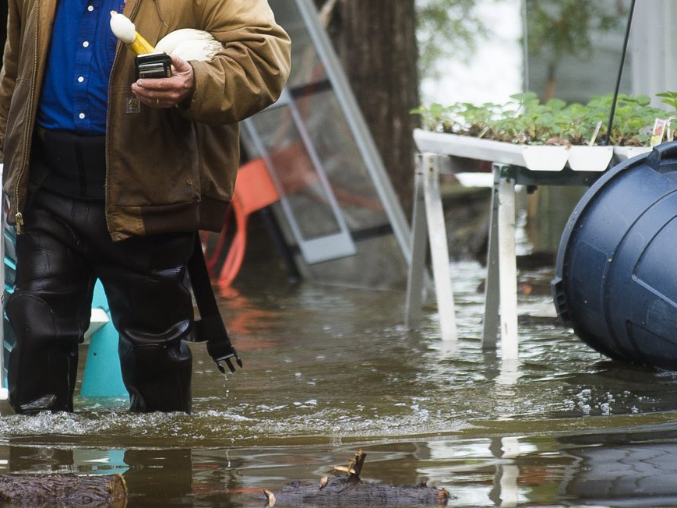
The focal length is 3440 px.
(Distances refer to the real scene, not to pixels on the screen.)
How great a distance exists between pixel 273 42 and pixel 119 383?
2.46 metres

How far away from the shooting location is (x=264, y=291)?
20.6m

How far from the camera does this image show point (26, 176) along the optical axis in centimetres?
1042

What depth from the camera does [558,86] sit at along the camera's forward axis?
31.3 m

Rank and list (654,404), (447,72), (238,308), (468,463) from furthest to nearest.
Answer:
1. (447,72)
2. (238,308)
3. (654,404)
4. (468,463)

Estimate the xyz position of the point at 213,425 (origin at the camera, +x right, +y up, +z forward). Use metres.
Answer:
(-0.39, -0.54, 10.88)

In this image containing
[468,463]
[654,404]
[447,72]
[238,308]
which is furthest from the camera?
[447,72]

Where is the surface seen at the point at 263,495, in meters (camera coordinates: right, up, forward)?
(-0.19, -0.60, 8.58)

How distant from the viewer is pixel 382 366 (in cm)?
1382

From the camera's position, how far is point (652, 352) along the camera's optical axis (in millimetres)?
12278

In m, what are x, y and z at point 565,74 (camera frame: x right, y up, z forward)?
(2.08, 1.65, 31.51)

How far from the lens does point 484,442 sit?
10033 millimetres

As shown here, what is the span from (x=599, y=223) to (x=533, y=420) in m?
1.71

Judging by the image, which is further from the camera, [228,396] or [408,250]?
[408,250]

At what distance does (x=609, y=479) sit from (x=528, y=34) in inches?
902

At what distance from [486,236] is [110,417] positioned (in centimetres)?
1340

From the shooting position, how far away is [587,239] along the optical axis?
40.5ft

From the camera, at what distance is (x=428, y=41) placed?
133ft

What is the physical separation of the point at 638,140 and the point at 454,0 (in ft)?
80.5

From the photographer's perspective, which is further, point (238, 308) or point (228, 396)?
point (238, 308)

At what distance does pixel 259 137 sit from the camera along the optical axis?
20.9 m

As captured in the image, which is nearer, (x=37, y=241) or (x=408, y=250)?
(x=37, y=241)

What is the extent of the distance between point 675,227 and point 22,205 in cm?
250
